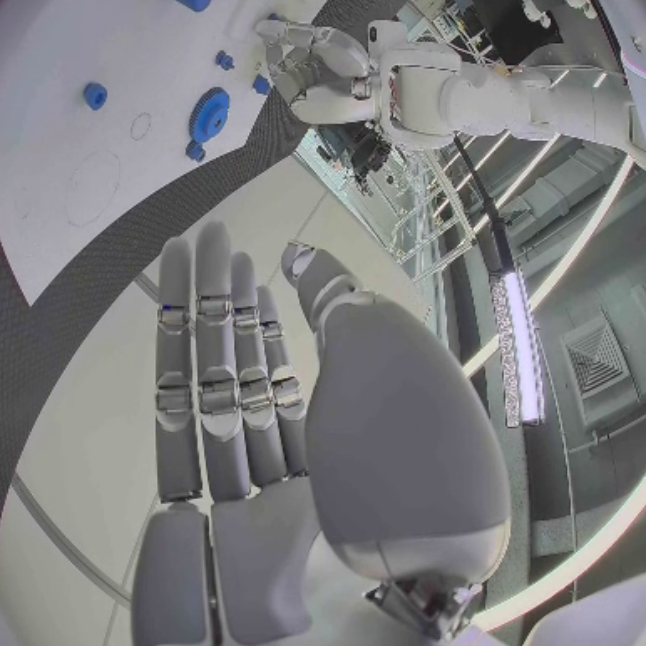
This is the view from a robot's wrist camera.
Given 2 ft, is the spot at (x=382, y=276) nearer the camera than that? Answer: No.
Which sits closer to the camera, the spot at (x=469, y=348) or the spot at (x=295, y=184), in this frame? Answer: Pretty sure it's the spot at (x=295, y=184).
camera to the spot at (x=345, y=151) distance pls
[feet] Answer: The camera is 5.8 ft from the spot at (x=345, y=151).
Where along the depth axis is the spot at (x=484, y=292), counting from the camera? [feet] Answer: I'd estimate 8.4 ft.
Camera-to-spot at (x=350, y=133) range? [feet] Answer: Roughly 5.4 ft from the viewpoint.
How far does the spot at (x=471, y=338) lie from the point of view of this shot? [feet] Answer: Maybe 8.2 ft.
